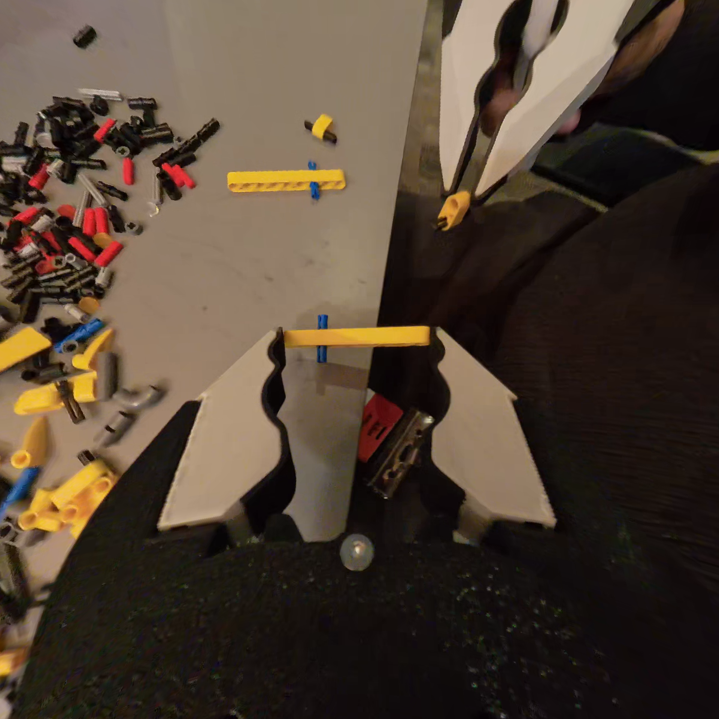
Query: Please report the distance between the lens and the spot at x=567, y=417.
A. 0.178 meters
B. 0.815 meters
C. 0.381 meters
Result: A
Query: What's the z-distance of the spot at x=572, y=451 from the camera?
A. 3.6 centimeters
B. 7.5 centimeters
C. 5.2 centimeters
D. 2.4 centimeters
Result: B
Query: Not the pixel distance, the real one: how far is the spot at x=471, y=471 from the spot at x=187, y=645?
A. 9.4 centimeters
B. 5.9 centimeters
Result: B
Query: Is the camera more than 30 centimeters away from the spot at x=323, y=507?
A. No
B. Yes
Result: A
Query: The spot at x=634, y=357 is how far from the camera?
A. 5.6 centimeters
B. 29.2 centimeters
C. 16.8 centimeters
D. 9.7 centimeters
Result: C
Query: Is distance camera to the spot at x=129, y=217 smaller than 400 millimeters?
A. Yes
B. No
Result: A
